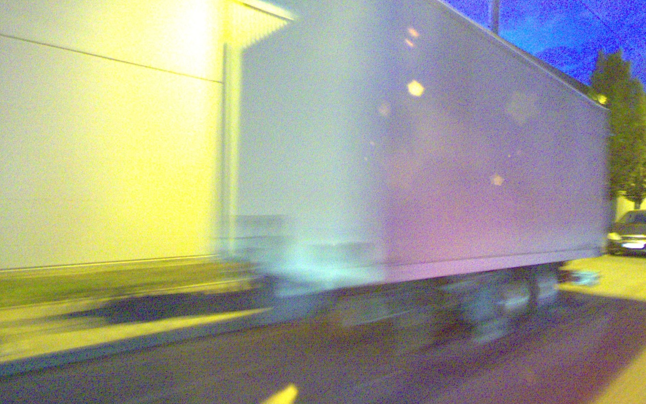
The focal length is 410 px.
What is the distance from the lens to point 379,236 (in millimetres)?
3255

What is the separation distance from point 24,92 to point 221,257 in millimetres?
5130

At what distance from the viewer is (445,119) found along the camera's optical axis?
12.7 ft

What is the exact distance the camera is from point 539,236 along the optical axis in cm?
516

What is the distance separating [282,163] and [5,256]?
19.5 ft

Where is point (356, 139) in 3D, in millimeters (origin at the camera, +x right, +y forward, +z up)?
(268, 3259, 477)

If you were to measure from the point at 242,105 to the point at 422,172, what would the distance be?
2252mm

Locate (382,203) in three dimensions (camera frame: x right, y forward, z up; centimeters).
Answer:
(49, 332, -1)

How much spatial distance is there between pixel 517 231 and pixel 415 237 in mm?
1954

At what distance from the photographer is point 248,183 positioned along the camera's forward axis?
4.54 m

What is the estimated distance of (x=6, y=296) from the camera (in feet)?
19.5

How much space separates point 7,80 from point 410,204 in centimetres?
730

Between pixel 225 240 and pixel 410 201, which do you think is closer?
pixel 410 201

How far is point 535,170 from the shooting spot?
515 centimetres

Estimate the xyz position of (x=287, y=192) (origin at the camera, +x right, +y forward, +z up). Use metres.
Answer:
(-0.34, 3.94, 0.09)

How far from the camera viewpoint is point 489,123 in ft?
14.5

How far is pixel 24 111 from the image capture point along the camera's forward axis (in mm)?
7263

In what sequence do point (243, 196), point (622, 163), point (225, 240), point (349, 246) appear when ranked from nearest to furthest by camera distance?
1. point (349, 246)
2. point (243, 196)
3. point (225, 240)
4. point (622, 163)

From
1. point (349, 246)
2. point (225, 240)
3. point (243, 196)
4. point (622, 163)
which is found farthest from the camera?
point (622, 163)

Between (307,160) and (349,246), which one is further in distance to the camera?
(307,160)

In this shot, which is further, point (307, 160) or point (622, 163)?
point (622, 163)

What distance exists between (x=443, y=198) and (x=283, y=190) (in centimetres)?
155

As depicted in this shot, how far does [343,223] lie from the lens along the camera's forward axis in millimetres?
3321
